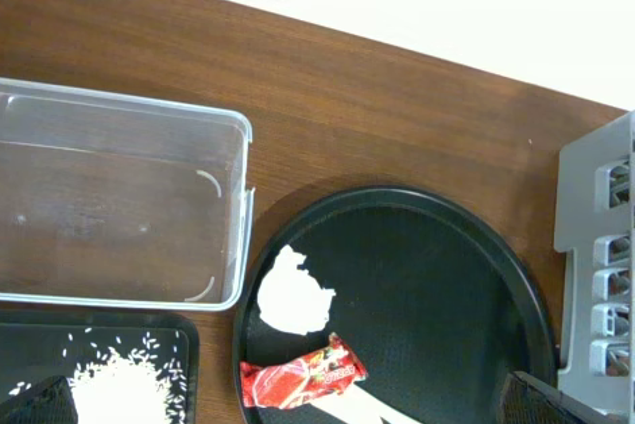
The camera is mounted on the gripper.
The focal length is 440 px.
(1) If a printed copy of the photo were rotated by 180 degrees twice, where would the round black tray at (438, 313) be, right or left?
Solution: right
(2) If each half of the frame held a separate inventory, which half's inventory, left or right, would be missing the round black tray at (438, 313)?
Solution: left
